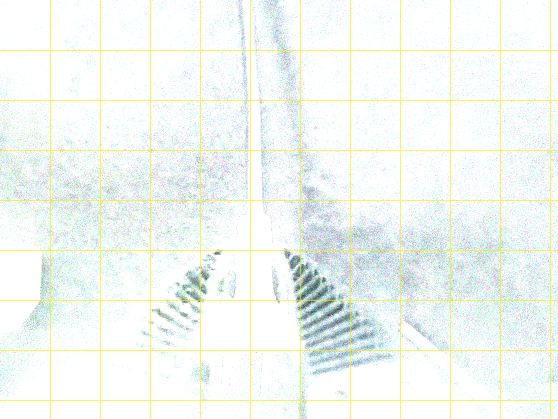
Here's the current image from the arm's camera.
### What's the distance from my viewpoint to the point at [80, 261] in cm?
Roughly 15.9 centimetres from the viewpoint.

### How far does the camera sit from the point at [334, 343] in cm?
Depth: 8.9 centimetres.

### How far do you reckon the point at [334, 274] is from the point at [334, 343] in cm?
~7.3 centimetres

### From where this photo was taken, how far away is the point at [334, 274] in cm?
Roughly 16.2 centimetres.

